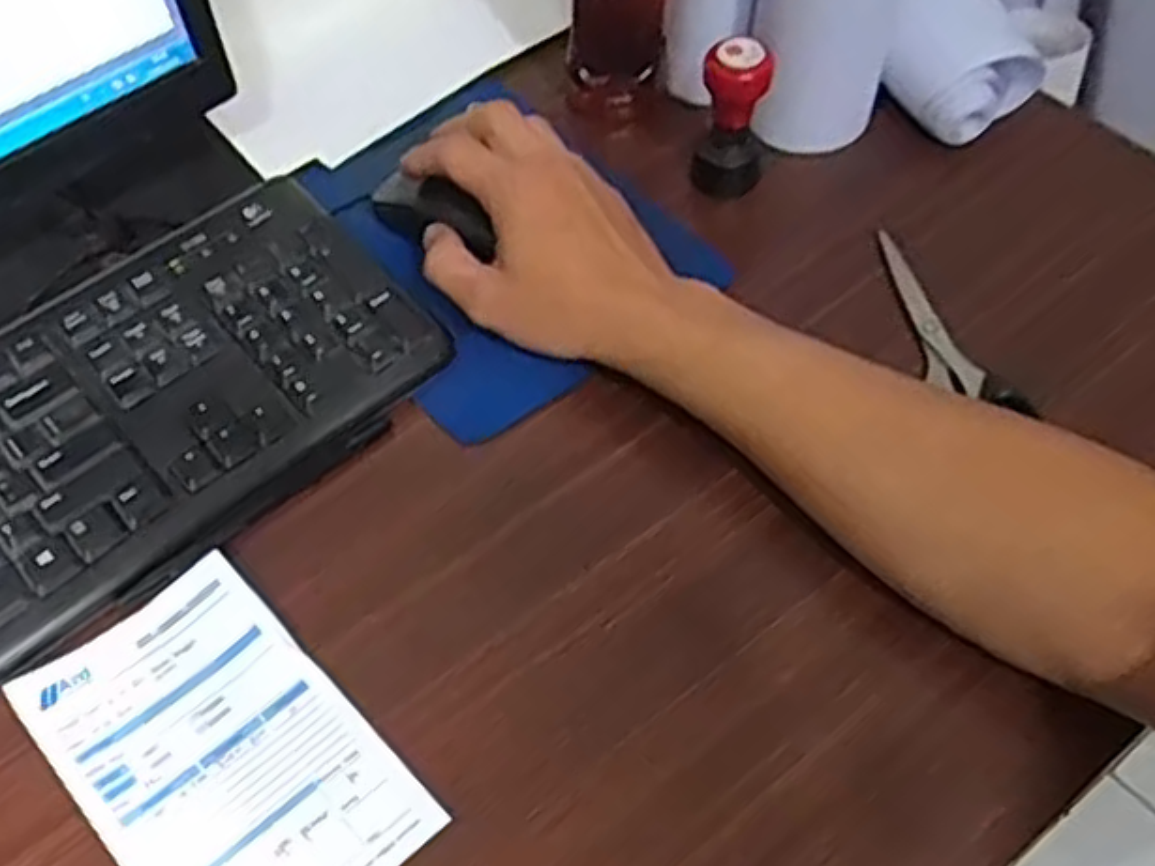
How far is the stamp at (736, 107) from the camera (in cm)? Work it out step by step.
Opposite edges: (741, 35), (721, 199)
Physical size ≈ 8.6 cm
Size in the image = √((741 - 721)² + (199 - 35)²) = 165 px
Focal length ≈ 1090 px
Distance = focal length · physical size / size in the image = 1090 · 8.6 / 165 = 56.8 cm
